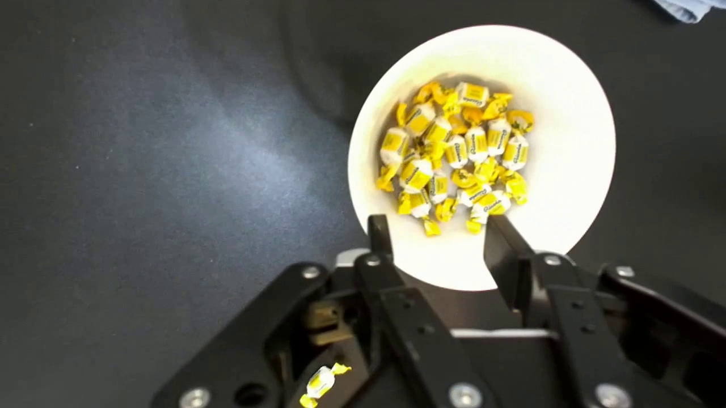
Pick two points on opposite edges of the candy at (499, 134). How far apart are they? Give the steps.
Actual size: about 2.7 cm
Endpoints: (499, 117), (499, 154)
Apparent size = 154 - 117 = 37 px
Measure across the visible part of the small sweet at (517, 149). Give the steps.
Actual size: about 2.6 cm
Endpoints: (510, 170), (522, 135)
Apparent size = sqrt((522 - 510)^2 + (170 - 135)^2) = 37 px
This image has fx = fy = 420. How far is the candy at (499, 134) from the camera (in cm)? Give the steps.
Depth = focal length * actual size / apparent size = 420 * 2.7 / 37 = 30.6 cm
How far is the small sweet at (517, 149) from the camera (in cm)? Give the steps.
Depth = focal length * actual size / apparent size = 420 * 2.6 / 37 = 29.5 cm
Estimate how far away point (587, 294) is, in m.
0.102
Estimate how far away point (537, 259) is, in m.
0.129
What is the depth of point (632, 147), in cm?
33.7
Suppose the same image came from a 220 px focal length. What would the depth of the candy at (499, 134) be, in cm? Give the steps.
Depth = focal length * actual size / apparent size = 220 * 2.7 / 37 = 16.1 cm
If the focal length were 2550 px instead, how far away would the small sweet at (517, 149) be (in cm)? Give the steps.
Depth = focal length * actual size / apparent size = 2550 * 2.6 / 37 = 179.2 cm
